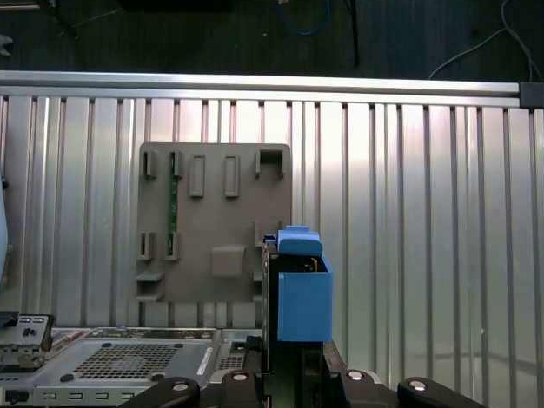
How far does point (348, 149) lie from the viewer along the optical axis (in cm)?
48.9

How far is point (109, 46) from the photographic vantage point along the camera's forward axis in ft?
4.325

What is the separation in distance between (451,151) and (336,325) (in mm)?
298

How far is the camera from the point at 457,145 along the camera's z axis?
496 millimetres

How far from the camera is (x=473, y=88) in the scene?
0.500 m

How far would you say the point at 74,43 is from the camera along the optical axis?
4.313ft

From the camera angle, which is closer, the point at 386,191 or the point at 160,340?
the point at 160,340

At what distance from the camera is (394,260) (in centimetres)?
48.1

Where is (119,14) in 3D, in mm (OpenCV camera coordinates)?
(-595, -741, 1329)

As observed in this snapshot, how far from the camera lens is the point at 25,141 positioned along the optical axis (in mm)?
468

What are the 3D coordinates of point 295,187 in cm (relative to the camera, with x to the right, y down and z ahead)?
(3.2, -2.2, 48.2)

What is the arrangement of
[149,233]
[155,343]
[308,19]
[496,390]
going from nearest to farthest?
[155,343] → [149,233] → [496,390] → [308,19]

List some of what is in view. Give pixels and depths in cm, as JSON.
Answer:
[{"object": "disk", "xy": [302, 302], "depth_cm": 11.7}]

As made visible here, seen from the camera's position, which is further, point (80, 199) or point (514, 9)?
point (514, 9)

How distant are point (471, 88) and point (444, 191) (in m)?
0.157

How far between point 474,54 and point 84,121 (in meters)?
1.486

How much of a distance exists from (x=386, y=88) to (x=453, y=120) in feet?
0.359

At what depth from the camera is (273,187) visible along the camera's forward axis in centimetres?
47.4
